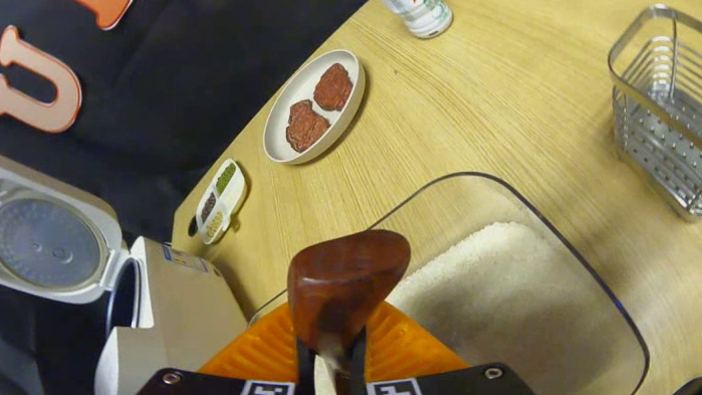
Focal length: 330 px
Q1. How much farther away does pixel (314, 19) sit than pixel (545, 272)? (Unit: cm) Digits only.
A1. 39.6

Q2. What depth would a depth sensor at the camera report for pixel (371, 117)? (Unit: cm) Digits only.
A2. 38.9

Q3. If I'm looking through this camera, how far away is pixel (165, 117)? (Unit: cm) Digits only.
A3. 65.9

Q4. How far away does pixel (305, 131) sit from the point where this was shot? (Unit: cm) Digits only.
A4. 46.0

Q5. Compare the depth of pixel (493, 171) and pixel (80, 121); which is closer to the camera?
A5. pixel (493, 171)

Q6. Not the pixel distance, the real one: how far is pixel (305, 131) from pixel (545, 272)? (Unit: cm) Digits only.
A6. 38.0

